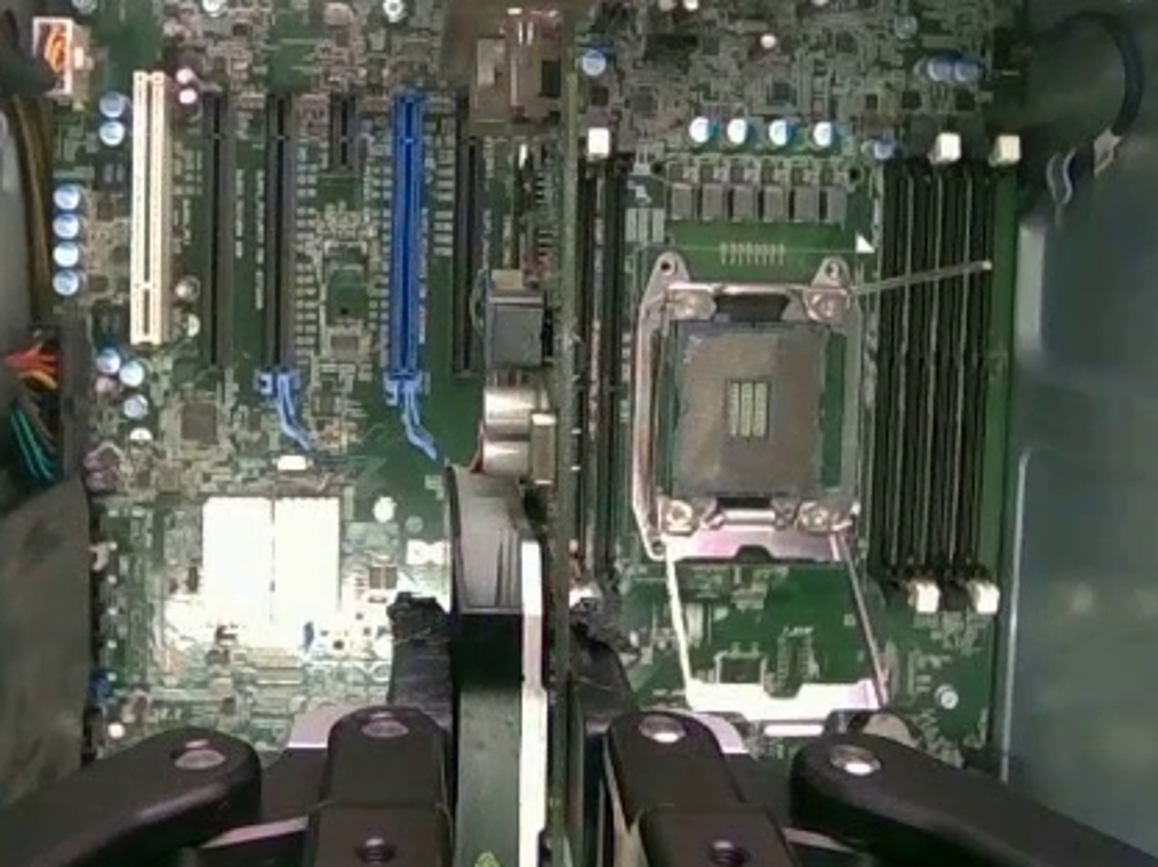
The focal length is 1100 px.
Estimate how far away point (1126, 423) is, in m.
0.310
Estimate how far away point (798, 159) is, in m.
0.363
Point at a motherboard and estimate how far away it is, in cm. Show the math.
Position in the image: (337, 265)
Edge pixels: (94, 331), (1007, 342)
Size in the image = √((1007 − 94)² + (342 − 331)²) = 913 px
True size ≈ 30.4 cm
Depth = focal length × true size / size in the image = 1100 × 30.4 / 913 = 36.6 cm
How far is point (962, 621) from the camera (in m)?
0.373
